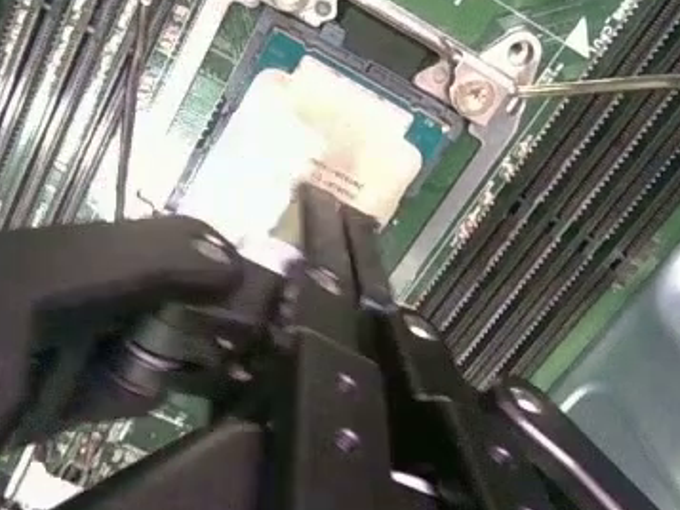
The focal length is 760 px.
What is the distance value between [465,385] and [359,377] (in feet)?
0.099

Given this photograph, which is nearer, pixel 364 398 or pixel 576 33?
pixel 364 398

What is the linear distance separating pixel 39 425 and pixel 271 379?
1.22 inches

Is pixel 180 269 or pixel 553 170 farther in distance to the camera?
pixel 553 170

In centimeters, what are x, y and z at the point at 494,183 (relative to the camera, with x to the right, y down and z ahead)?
(3.7, -1.7, 18.9)

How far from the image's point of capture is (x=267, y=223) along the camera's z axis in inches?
7.17

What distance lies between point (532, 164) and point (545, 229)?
0.65 inches

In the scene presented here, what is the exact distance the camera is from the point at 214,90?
172mm

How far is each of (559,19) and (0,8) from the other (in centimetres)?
12.3

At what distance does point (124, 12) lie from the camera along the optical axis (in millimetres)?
165

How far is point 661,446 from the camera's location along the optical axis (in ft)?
0.576

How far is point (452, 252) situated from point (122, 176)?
0.085 metres

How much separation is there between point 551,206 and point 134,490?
142 mm

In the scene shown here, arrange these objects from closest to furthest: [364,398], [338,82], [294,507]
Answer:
[294,507]
[364,398]
[338,82]

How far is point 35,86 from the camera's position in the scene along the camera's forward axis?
0.169 m

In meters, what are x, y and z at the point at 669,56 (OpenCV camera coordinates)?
(0.073, -0.044, 0.176)

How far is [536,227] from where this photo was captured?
0.190 metres

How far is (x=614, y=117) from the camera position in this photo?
182 millimetres

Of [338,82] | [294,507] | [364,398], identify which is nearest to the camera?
[294,507]

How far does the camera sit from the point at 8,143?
0.175 metres

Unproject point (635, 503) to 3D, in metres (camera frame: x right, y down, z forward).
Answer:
(0.042, 0.035, 0.109)

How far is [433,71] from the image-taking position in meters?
0.173
